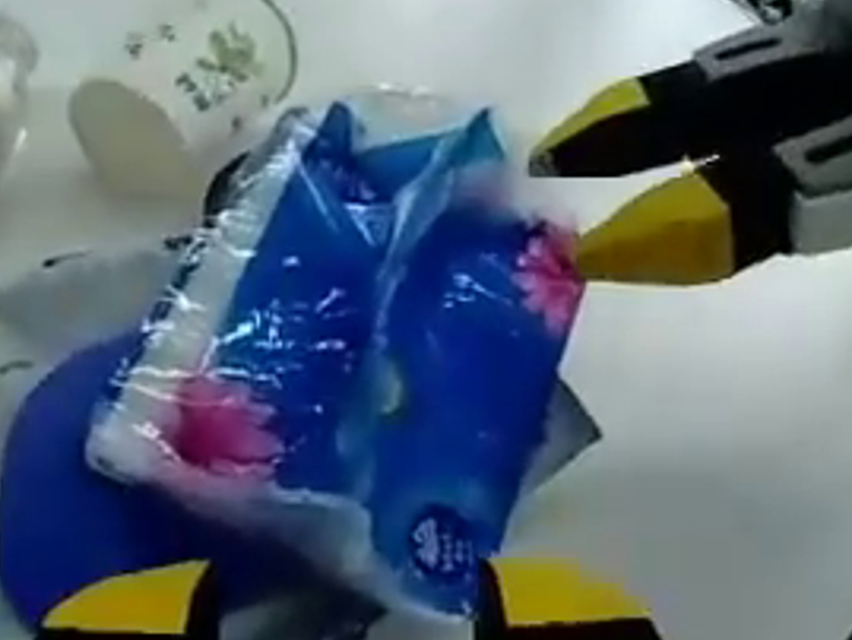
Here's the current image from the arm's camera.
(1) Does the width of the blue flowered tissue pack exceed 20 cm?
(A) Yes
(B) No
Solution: B
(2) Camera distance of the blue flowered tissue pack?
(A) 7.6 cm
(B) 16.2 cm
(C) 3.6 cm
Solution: B
